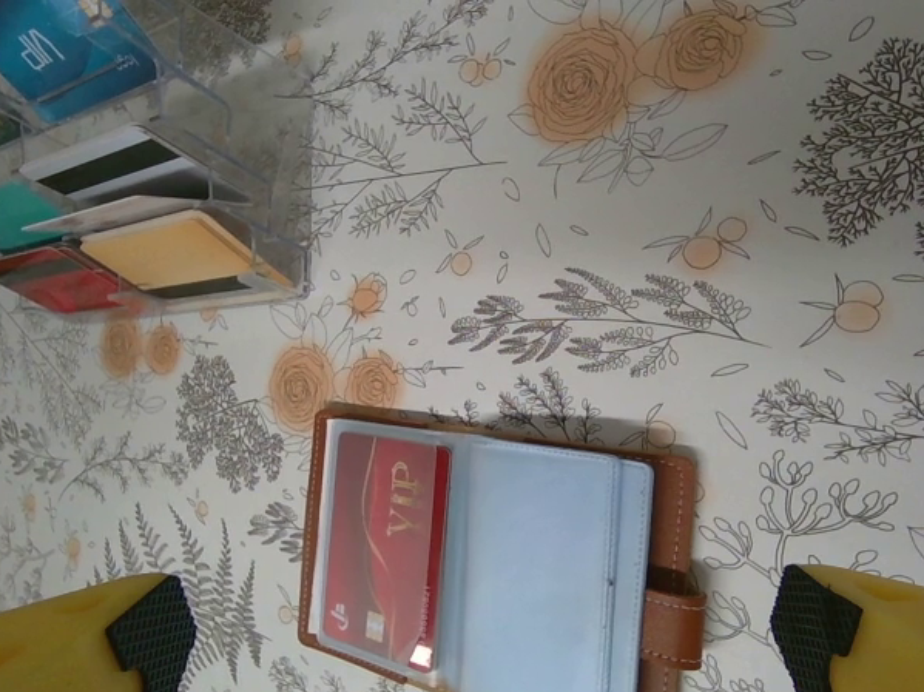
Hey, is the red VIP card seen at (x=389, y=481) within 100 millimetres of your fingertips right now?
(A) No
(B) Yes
A
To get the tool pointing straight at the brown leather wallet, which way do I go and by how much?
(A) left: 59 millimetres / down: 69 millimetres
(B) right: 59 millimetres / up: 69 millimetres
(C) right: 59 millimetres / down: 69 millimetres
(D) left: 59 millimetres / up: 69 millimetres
C
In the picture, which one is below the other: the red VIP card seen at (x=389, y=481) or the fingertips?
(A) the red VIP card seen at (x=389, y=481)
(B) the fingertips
B
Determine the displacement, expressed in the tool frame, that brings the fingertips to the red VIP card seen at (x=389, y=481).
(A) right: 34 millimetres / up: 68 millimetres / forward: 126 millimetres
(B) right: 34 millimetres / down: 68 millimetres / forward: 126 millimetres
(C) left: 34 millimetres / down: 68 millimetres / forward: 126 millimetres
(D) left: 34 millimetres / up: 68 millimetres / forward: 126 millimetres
C
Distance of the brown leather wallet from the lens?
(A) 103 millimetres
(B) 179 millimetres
B
